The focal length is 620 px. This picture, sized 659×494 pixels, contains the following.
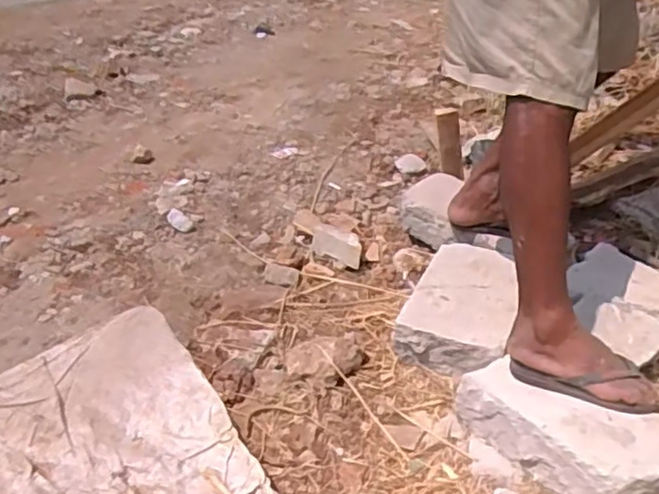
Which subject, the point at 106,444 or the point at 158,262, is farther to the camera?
the point at 158,262

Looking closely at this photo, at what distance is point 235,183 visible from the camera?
198.0 cm

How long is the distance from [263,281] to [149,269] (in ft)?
0.950

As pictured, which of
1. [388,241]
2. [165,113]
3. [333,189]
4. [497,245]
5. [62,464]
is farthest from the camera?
[165,113]

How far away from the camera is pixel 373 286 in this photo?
146.0cm

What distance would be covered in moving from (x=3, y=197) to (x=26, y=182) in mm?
104

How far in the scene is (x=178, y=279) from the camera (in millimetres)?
1470

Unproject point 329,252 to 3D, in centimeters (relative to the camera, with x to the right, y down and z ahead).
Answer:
(0.0, 1.5, 154.6)

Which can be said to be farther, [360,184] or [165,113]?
[165,113]

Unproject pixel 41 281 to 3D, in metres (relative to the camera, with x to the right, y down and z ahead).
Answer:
(-0.672, 0.081, 1.469)

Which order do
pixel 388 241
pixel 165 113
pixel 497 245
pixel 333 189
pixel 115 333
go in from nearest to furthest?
pixel 115 333 < pixel 497 245 < pixel 388 241 < pixel 333 189 < pixel 165 113

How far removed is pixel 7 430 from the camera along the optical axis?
1.044 meters

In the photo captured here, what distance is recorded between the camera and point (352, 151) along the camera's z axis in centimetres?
220.7

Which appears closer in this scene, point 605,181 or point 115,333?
point 115,333

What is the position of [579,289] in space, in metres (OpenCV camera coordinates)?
(0.514, 0.088, 1.277)

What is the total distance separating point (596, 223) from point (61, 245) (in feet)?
4.529

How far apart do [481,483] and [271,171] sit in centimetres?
135.8

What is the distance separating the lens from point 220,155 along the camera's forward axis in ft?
7.110

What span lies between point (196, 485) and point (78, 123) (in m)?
1.950

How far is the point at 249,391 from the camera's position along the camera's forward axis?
1110 millimetres

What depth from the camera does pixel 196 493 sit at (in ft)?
2.990

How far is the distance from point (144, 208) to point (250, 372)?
0.847 meters

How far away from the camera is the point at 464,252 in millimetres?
1375
